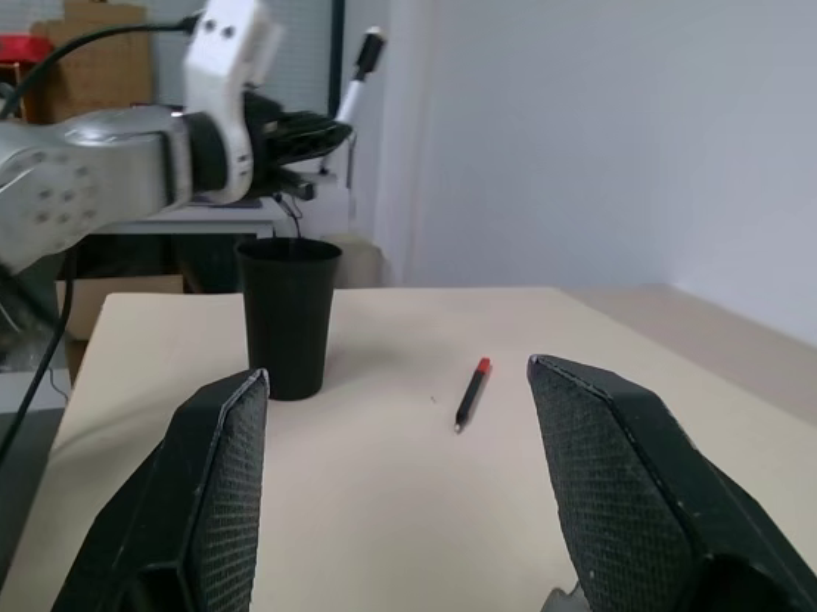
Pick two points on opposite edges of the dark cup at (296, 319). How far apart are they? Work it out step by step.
True size ≈ 6.5 cm
Opposite edges: (247, 319), (329, 319)
Apparent size = 329 - 247 = 82 px
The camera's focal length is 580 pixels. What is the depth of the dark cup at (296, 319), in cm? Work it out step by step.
Distance from the camera = focal length * true size / apparent size = 580 * 6.5 / 82 = 46.0 cm
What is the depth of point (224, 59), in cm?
31.6
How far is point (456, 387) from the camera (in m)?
0.488
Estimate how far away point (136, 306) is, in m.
0.625
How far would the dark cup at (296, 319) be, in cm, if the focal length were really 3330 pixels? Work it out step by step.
Distance from the camera = focal length * true size / apparent size = 3330 * 6.5 / 82 = 264.0 cm
